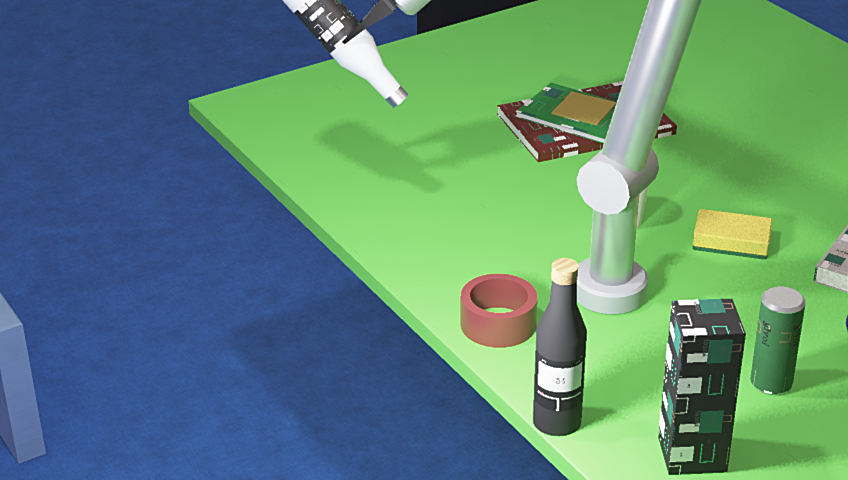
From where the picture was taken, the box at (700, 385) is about 1.80 m away.
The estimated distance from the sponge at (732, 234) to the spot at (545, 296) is 0.29 m.
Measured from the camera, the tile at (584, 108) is 2.55 m away.
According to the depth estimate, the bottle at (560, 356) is 1.86 m from the camera.
